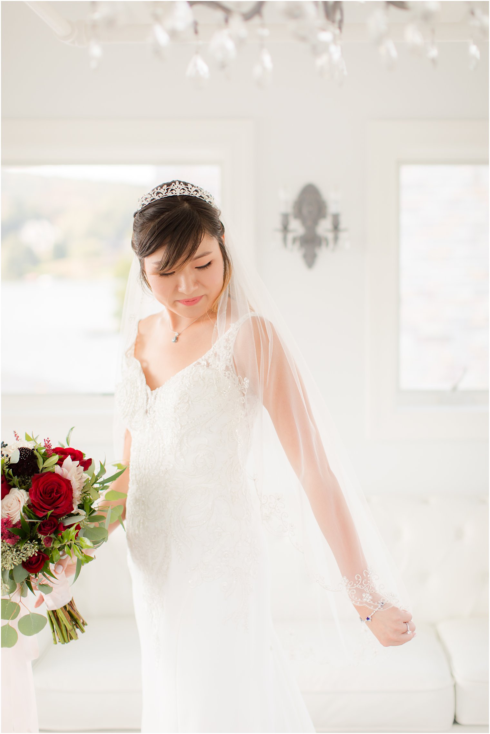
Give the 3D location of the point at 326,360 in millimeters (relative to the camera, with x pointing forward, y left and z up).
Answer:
(2900, -439, 33)

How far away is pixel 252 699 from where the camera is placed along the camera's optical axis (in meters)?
1.39

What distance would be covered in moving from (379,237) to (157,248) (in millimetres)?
1770

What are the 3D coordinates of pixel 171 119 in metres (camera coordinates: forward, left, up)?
(2.77, 0.38, 1.27)

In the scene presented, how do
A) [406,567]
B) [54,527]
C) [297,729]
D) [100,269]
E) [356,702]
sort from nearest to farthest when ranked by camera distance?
1. [54,527]
2. [297,729]
3. [356,702]
4. [406,567]
5. [100,269]

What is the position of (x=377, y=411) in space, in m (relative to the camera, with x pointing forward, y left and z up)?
(2.89, -0.71, -0.24)

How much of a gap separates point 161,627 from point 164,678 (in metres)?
0.14

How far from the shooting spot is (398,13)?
2.65m

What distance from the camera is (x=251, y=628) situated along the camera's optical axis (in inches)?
54.8

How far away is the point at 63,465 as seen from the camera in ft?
4.23

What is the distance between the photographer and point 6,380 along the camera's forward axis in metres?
3.13

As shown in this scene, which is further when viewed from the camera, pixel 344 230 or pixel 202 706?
pixel 344 230

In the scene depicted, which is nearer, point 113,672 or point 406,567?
point 113,672

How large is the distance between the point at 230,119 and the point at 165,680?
2.50 metres

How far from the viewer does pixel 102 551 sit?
264cm

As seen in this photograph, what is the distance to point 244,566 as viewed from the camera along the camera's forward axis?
4.52 feet

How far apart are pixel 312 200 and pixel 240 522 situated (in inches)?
75.0

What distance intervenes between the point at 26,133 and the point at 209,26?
1.87m

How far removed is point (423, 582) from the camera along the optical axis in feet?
8.55

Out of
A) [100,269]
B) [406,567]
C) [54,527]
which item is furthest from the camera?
[100,269]

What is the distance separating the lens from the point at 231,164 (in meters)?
2.77

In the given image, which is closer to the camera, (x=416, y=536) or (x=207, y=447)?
(x=207, y=447)

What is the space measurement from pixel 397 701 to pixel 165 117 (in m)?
2.87
